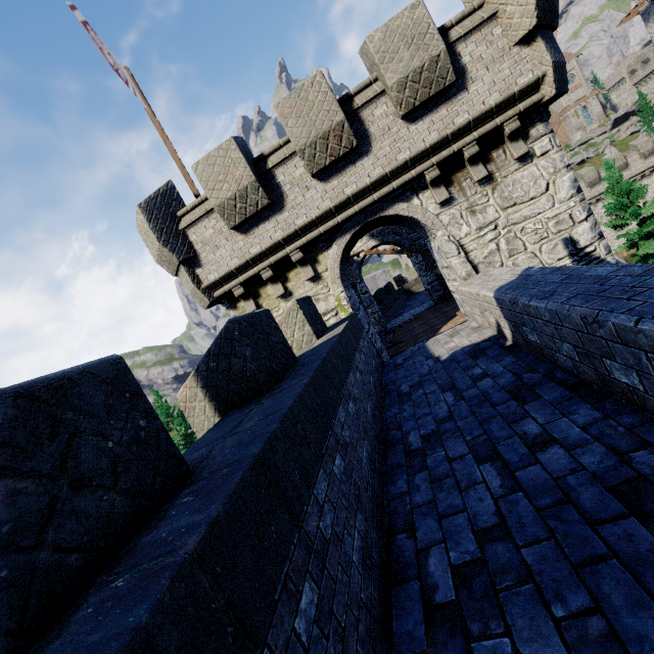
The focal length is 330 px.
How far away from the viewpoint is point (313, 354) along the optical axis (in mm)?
5070

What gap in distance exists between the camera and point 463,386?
537 centimetres

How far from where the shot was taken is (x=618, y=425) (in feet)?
9.94

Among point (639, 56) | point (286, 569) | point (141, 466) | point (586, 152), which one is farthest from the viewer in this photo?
point (586, 152)

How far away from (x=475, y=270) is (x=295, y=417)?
754cm

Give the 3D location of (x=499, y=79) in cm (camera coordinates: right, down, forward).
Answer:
(391, -562, 742)

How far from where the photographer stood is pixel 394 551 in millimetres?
3006

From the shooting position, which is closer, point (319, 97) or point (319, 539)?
point (319, 539)

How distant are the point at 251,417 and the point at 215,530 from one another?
5.23 feet

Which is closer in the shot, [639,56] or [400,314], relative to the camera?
[400,314]

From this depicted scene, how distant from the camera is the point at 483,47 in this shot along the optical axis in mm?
7367

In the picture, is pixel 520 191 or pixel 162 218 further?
pixel 162 218

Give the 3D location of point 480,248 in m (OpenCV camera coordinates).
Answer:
(3.99, -2.03, 8.49)

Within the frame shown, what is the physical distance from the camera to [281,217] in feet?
28.6

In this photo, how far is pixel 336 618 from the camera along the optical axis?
1.94 m

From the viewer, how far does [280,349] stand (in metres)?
4.78

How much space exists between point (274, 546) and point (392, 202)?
8.42 metres

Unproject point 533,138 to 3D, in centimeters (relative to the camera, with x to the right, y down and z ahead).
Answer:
(500, -456, 790)

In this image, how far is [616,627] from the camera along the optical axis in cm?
177

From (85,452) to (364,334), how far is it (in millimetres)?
7315

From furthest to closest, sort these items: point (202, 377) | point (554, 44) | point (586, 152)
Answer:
1. point (586, 152)
2. point (554, 44)
3. point (202, 377)

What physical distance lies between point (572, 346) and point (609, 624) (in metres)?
2.65

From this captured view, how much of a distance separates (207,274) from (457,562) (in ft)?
28.7
